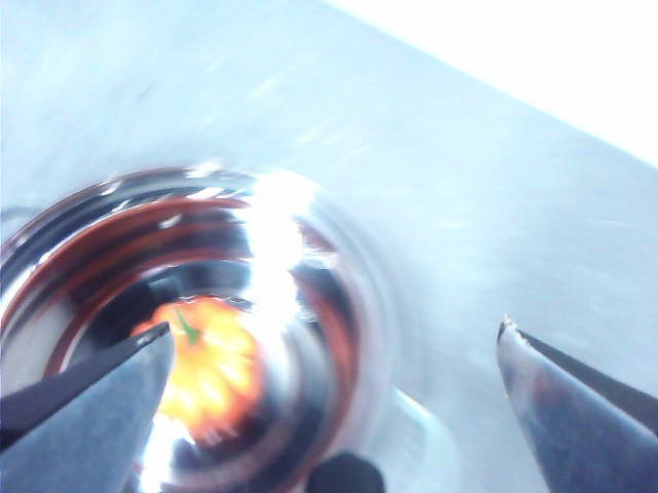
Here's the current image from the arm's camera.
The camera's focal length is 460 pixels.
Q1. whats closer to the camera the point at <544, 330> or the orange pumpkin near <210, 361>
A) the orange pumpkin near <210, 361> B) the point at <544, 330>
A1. A

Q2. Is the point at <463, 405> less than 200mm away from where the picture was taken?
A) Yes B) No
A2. B

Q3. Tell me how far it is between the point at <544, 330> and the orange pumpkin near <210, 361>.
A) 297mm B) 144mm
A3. A

